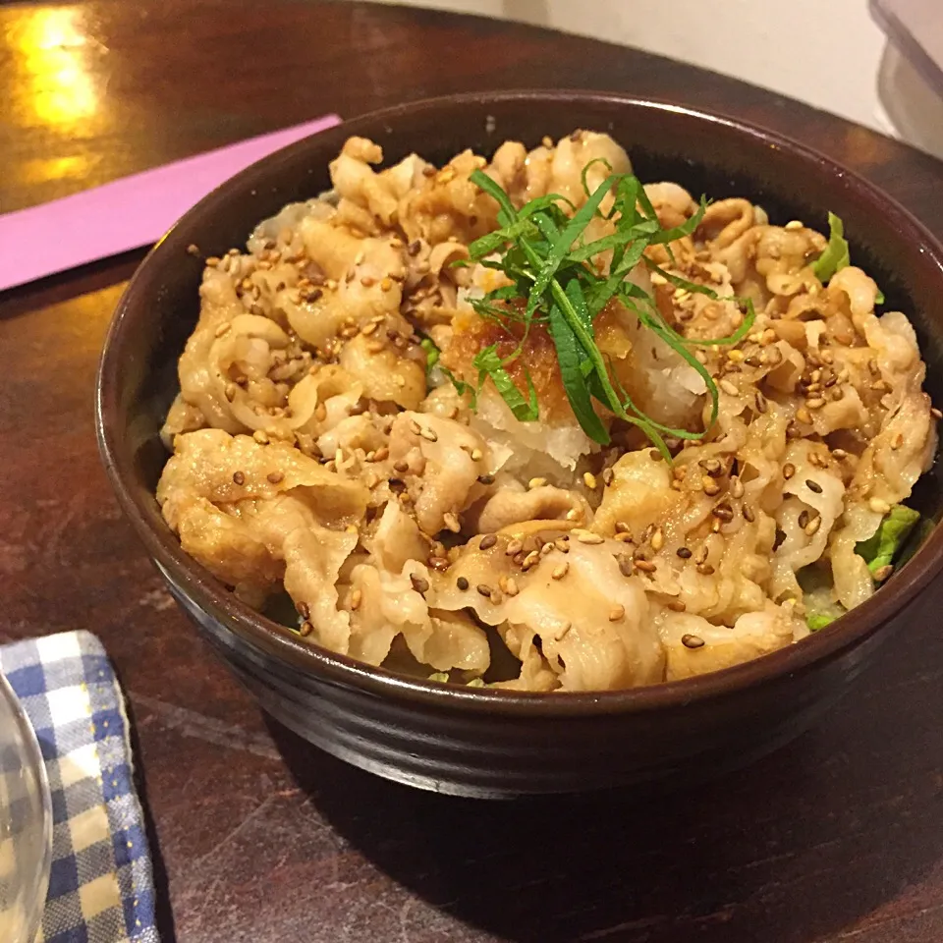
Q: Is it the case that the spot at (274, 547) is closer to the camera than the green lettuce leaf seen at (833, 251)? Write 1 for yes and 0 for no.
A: 1
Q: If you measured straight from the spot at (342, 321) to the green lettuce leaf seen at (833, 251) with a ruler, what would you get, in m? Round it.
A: 0.11 metres
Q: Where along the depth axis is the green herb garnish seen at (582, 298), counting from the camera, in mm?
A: 291 millimetres
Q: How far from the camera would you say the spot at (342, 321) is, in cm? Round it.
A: 32 centimetres
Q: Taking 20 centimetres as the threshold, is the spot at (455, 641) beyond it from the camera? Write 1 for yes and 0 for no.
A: 1
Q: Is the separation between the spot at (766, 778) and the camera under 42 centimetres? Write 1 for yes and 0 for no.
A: 1
